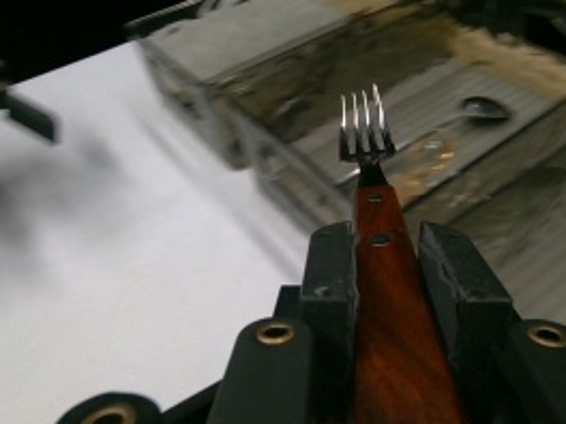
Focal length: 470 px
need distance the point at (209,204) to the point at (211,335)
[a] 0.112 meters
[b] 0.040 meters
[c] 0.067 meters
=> a
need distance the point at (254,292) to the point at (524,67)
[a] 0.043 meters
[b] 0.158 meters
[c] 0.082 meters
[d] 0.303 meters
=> d
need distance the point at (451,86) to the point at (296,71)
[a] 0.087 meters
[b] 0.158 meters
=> b
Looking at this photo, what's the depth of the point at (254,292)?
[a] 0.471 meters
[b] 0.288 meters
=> b
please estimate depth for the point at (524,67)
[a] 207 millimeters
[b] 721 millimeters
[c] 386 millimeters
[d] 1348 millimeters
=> c
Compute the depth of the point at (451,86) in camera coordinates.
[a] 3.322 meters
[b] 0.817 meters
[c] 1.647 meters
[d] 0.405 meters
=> d
